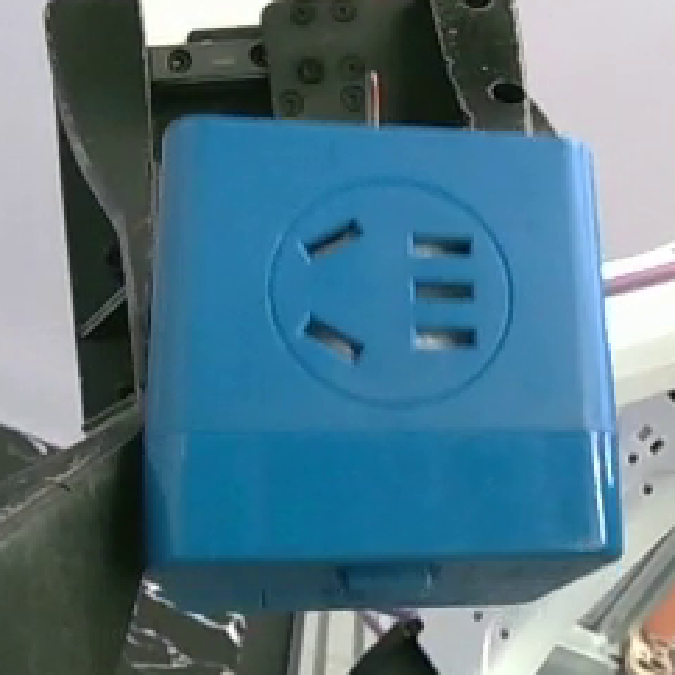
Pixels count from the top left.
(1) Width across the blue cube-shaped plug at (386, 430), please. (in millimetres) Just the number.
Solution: 55
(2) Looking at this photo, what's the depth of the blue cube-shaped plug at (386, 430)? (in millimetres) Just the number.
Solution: 126
